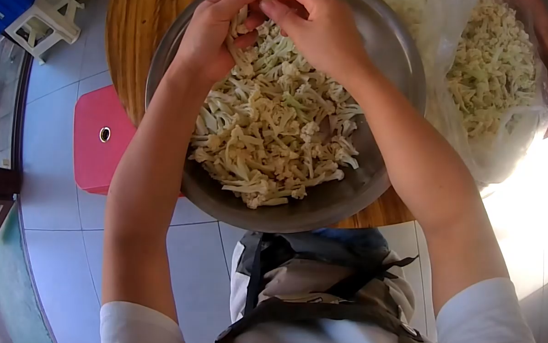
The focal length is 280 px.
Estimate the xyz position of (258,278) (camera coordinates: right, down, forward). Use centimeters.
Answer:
(-3.3, 19.3, 48.1)

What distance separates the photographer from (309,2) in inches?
8.76

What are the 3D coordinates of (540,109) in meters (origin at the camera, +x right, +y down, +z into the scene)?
(0.443, -0.093, 0.303)

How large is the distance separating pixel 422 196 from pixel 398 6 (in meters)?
0.291

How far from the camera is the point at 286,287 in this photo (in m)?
0.439

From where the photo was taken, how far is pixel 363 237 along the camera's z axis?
0.492 meters

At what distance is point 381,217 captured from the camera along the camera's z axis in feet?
1.294

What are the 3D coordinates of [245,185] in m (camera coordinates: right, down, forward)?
(-0.034, 0.016, 0.329)

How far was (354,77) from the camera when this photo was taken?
0.774 feet

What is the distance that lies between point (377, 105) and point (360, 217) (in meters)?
0.206

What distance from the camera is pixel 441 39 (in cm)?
28.1

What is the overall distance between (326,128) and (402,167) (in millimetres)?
161

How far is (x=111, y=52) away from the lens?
457 mm

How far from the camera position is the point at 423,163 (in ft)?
0.792

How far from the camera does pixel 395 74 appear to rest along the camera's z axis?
335 mm
